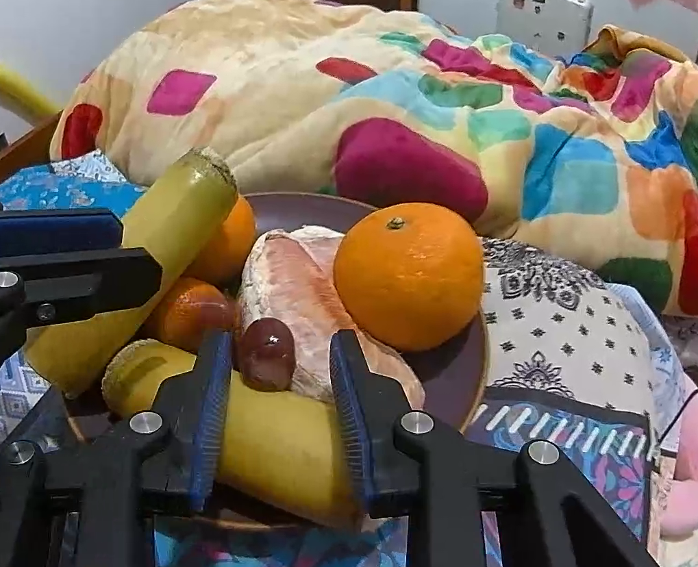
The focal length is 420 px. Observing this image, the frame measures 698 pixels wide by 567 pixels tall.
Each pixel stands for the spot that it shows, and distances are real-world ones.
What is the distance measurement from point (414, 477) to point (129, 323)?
11.6 cm

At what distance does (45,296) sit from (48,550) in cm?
5.7

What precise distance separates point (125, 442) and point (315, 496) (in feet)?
0.18

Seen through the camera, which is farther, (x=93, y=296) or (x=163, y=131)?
(x=163, y=131)

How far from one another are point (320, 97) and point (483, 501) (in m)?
0.49

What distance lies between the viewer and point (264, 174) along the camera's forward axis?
41.5 cm

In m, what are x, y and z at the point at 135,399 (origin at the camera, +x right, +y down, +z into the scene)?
(-0.070, 0.041, 0.127)

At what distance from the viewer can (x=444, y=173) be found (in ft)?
1.23

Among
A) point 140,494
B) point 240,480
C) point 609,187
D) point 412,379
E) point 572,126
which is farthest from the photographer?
point 572,126

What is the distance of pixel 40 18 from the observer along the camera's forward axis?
2.912 ft

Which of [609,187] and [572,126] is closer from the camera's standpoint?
[609,187]

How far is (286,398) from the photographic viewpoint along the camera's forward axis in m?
0.12

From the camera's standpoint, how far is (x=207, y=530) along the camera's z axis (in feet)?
0.42

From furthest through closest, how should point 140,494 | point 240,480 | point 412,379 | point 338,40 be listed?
point 338,40 → point 412,379 → point 240,480 → point 140,494

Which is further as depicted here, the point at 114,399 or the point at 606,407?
the point at 606,407

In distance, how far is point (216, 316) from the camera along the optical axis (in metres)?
0.16

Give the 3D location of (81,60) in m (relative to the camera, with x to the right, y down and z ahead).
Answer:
(-0.934, -0.794, 1.137)

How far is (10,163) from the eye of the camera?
0.51 metres

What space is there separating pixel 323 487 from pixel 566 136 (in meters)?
0.49

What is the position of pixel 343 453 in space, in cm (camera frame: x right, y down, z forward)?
(0.0, 4.4, 10.5)

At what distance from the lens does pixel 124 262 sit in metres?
0.10

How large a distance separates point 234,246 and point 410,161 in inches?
8.91

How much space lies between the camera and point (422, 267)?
0.16 m
